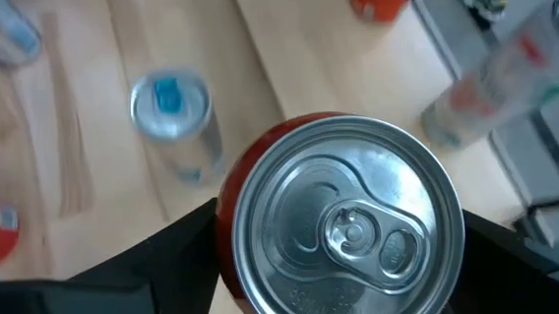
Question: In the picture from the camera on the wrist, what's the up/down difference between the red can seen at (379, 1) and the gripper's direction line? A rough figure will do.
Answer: 0.09 m up

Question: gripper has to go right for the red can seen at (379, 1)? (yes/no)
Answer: yes

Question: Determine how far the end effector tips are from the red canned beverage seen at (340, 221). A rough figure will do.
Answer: about 0.04 m

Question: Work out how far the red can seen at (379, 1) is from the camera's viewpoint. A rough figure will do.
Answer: about 0.32 m

